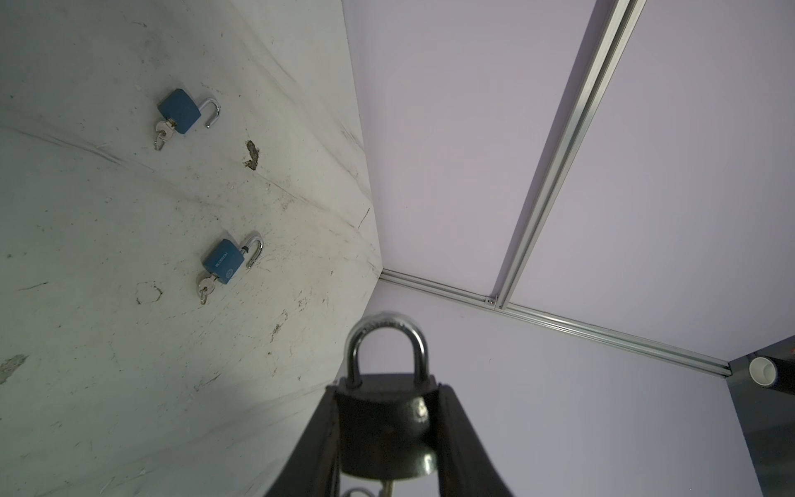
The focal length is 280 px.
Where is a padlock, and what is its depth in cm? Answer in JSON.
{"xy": [385, 404], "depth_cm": 8.6}
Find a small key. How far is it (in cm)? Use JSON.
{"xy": [164, 128], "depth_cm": 23.6}
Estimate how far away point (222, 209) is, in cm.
30.8
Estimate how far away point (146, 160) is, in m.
0.231
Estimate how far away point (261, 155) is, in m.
0.345
